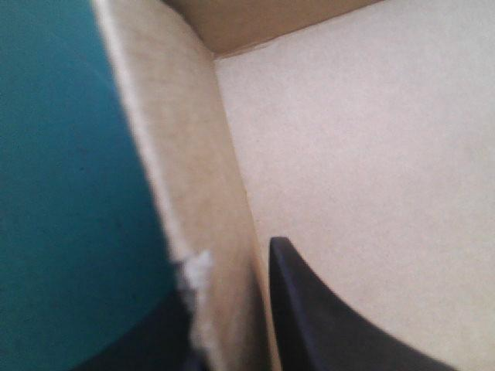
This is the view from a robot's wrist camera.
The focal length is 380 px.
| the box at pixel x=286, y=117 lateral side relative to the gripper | right |
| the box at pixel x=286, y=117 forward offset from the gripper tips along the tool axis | 0.06 metres |
